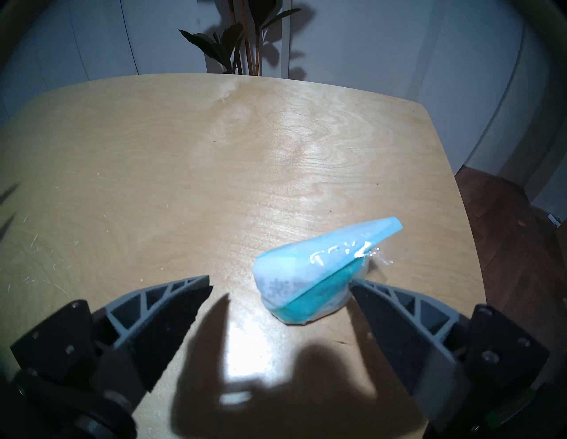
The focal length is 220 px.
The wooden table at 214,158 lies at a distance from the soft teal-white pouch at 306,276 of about 181 millimeters.
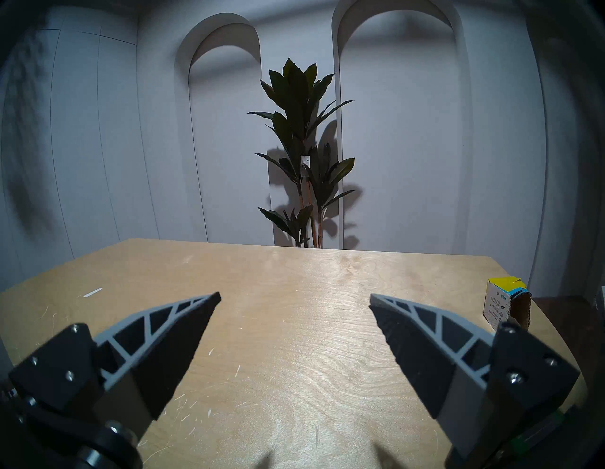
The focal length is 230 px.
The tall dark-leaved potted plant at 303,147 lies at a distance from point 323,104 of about 349 millimeters.
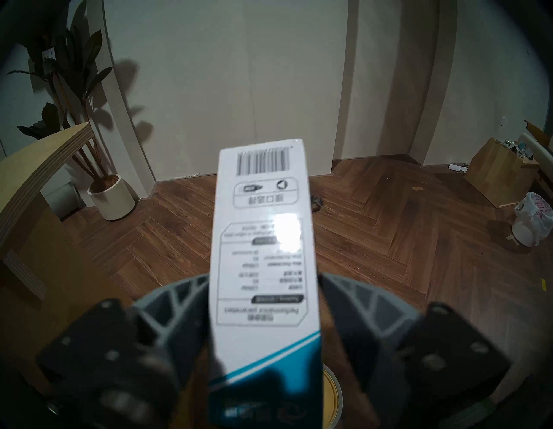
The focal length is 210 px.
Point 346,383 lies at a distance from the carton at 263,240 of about 769 millimeters.
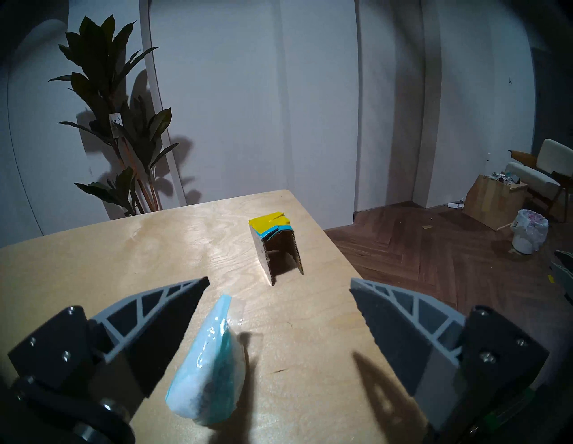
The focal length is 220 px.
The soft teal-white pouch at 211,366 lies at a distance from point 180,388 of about 24 millimeters.
